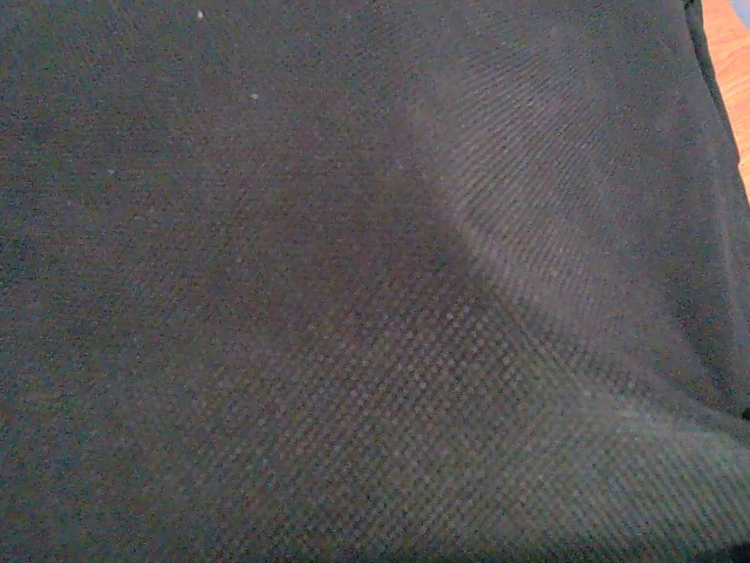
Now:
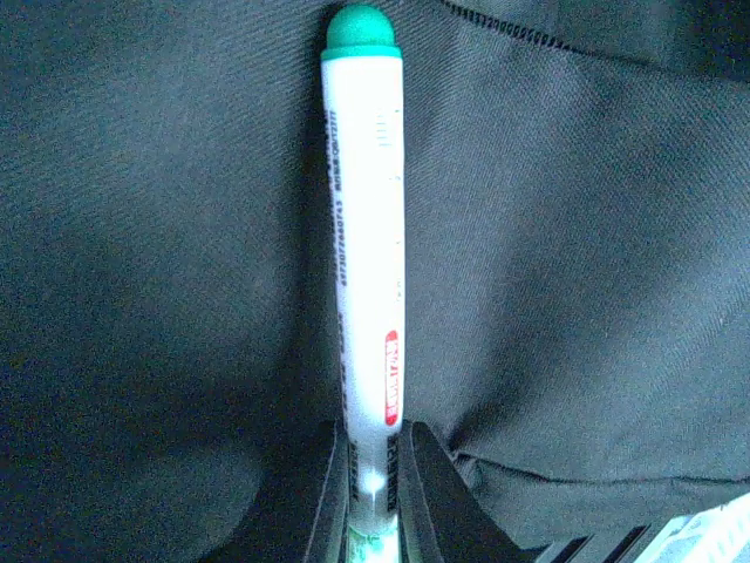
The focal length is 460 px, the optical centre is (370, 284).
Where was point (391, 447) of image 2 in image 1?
moved
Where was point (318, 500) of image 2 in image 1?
on the gripper
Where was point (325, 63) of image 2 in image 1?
moved
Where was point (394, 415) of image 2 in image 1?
moved
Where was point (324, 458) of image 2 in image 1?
on the gripper
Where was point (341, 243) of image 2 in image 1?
out of view
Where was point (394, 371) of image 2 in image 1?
out of view
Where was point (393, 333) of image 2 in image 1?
out of view
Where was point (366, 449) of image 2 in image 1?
out of view
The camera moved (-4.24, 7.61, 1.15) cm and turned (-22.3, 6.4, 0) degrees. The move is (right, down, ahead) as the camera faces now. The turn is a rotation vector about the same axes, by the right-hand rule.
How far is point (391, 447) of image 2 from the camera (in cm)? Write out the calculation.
In image 1: it moved, so can't triangulate
Depth: about 8.4 cm
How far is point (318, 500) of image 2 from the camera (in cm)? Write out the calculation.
In image 1: it moves with the camera, so can't triangulate
Depth: about 6.3 cm
